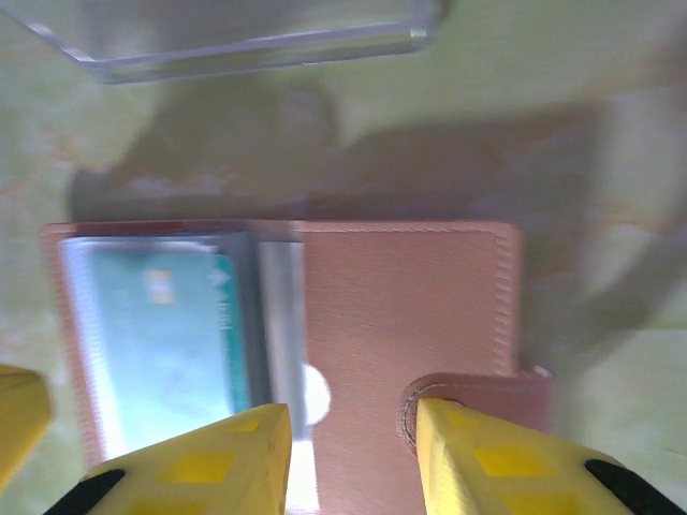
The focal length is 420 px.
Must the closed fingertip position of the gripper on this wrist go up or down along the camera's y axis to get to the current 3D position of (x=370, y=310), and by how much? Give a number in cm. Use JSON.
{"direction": "up", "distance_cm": 2.1}

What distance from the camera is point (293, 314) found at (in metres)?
0.129

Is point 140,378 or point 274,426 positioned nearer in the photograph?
point 274,426

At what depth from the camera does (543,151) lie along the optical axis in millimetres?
106

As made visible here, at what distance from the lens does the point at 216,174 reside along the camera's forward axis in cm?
13.2

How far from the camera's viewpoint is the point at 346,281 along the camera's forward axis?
12.2 centimetres

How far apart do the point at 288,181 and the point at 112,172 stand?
0.214 feet

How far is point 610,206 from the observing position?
105mm

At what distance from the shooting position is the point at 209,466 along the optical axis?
70mm

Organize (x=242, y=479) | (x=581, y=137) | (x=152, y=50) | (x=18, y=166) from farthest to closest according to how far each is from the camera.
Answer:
(x=18, y=166) > (x=152, y=50) > (x=581, y=137) > (x=242, y=479)

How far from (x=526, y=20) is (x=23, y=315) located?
0.675 feet

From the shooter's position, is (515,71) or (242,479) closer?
(242,479)

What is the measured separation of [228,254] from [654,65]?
0.118 m

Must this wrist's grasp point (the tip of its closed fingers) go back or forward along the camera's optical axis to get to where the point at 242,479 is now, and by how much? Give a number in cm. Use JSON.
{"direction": "back", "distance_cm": 3.2}

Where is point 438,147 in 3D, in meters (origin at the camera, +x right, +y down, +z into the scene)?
(0.025, -0.030, 0.113)

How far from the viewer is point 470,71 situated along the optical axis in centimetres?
10.7

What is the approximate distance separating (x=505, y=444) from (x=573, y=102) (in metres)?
0.082

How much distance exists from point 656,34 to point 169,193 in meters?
0.140

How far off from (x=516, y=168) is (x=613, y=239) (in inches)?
1.20

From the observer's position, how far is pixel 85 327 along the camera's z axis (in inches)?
5.62

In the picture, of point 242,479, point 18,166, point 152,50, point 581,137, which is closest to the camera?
point 242,479

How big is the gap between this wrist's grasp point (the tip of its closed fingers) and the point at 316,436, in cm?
4.7

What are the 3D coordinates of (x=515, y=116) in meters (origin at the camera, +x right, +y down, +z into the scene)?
(0.043, -0.036, 0.106)

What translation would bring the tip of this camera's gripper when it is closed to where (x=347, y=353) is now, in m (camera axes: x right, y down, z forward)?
(-0.002, -0.008, 0.033)

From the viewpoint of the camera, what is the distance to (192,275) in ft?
0.414

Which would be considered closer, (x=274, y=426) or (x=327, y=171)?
(x=274, y=426)

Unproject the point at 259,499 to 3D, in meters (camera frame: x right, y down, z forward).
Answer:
(-0.014, 0.038, 0.065)
